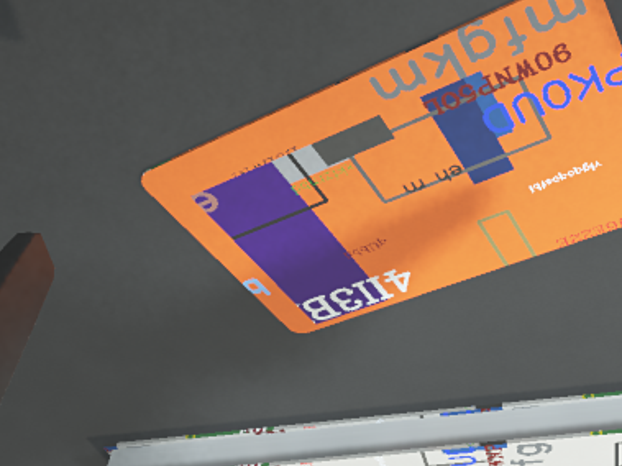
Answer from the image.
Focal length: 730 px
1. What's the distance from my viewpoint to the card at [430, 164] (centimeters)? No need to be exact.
Roughly 13 cm from the viewpoint.
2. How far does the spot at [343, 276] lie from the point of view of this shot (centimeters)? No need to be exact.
Approximately 15 cm.
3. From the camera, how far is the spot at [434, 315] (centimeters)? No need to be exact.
It's roughly 16 cm from the lens.
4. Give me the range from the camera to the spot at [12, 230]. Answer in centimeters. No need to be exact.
That's 15 cm.
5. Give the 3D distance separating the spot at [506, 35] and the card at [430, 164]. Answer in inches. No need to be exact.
~1 in
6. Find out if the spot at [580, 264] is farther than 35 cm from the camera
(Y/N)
N.
